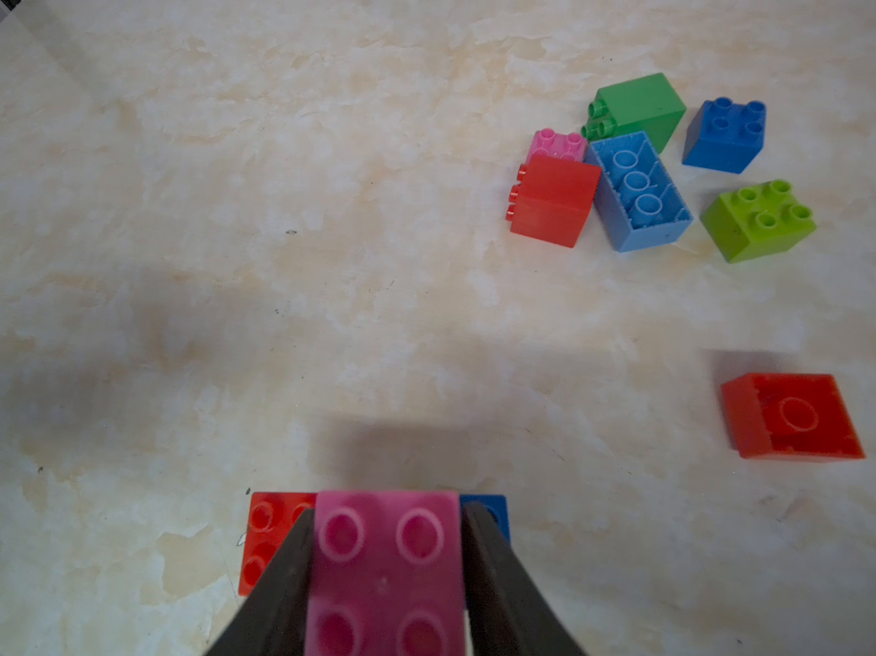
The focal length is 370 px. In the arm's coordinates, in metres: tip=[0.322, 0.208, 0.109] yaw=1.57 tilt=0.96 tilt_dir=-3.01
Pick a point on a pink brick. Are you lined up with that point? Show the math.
Pink brick: at (386, 578)
Where the gripper would land if lowered vertically: (395, 528)
Offset right in the picture ≈ -0.001 m
Offset up in the picture ≈ -0.009 m
Picture right, in the arm's axes = (cos(yaw), sin(yaw)) = (cos(1.57), sin(1.57)) = (0.001, 1.000)
Picture up, in the arm's axes = (-sin(yaw), cos(yaw)) = (-1.000, 0.001)
Move = offset right × picture right + offset up × picture up = -0.001 × (0.001, 1.000) + (-0.009) × (-1.000, 0.001) = (0.009, -0.001) m
New position = tip + move = (0.322, 0.208) + (0.009, -0.001) = (0.331, 0.207) m
Length of the move = √(0.009² + (-0.001)²) = 0.009 m
Lined up (within 0.02 m)? 0.009 < 0.02, so yes
